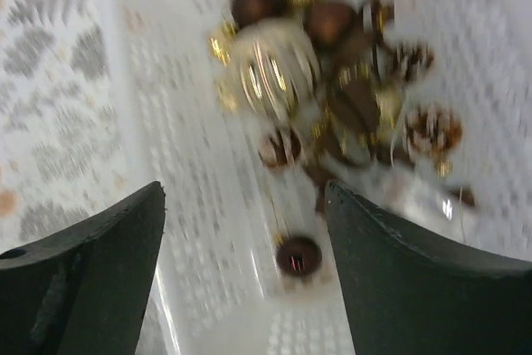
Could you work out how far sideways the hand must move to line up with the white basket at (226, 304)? 17 millimetres left
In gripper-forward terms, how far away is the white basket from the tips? 16 millimetres
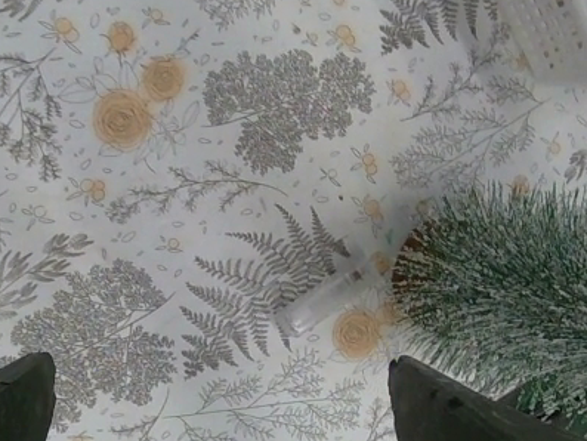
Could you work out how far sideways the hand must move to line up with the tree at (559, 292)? 160 millimetres right
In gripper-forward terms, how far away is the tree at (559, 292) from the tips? 95 millimetres
